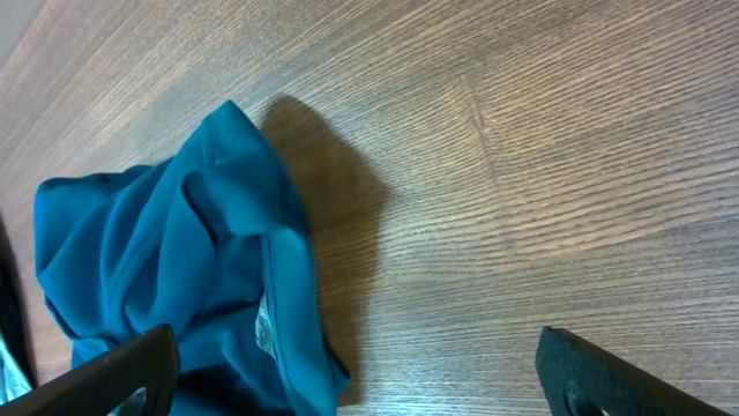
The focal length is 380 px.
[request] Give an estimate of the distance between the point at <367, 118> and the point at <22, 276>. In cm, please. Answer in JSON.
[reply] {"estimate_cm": 56.0}
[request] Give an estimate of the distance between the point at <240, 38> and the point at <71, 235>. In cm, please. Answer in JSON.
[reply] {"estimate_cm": 17.4}
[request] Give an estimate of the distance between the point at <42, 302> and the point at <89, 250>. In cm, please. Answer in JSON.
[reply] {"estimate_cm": 34.4}
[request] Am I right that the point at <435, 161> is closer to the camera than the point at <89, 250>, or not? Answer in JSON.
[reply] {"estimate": true}
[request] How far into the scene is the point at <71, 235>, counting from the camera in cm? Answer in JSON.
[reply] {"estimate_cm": 24.3}
